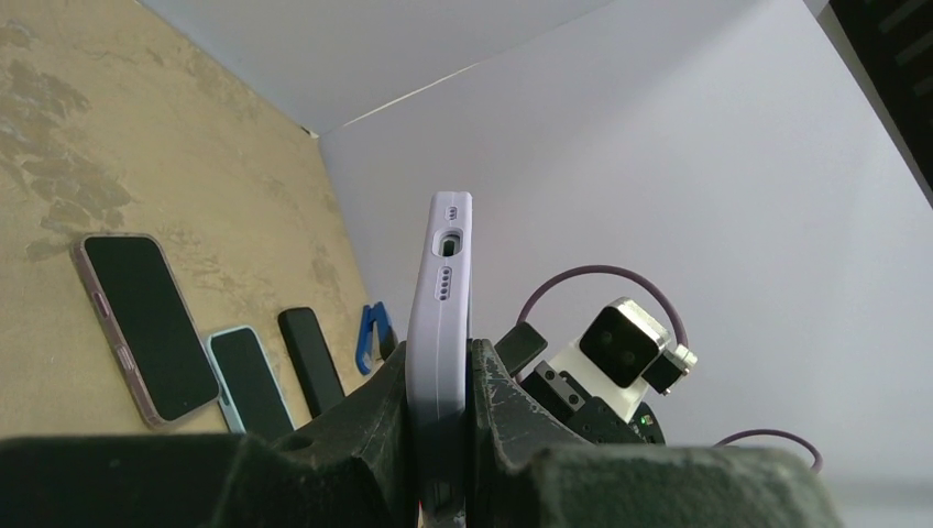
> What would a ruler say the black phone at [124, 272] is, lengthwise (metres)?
My estimate is 0.146 metres.
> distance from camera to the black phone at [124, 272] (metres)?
The black phone at [124, 272] sits about 0.350 metres away.
